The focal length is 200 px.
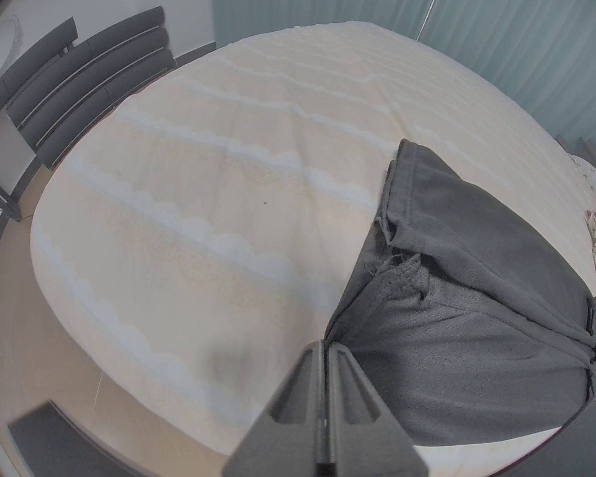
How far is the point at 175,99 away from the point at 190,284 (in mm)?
219

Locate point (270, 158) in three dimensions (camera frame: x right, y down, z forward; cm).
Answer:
(-2.2, -6.1, 14.8)

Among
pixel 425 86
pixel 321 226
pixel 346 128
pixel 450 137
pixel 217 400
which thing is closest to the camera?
pixel 217 400

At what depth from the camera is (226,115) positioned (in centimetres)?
17.3

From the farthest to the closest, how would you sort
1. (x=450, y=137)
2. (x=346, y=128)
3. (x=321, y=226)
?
(x=450, y=137)
(x=346, y=128)
(x=321, y=226)

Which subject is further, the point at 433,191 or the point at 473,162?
the point at 473,162

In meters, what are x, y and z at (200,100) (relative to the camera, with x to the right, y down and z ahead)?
(-0.111, -0.151, 0.184)

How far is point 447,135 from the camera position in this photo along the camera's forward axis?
19.6cm

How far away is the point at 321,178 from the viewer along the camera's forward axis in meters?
0.142

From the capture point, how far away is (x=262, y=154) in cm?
14.9

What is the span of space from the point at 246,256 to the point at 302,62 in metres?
0.324

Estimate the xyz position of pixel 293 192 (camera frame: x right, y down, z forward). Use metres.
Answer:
(-0.003, -0.031, 0.134)

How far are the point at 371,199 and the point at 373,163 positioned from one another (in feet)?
0.131

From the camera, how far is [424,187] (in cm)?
12.4

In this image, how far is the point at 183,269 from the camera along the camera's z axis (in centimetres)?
10.7

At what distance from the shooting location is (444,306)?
9.7 centimetres

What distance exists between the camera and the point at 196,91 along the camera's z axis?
0.193 meters

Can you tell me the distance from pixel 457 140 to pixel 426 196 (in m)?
0.169

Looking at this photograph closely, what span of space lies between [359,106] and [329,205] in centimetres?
15.6

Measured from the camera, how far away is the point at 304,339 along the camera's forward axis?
0.096m

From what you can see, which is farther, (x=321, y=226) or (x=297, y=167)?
(x=297, y=167)

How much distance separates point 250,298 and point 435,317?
0.353 feet

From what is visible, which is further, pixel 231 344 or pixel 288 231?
pixel 288 231
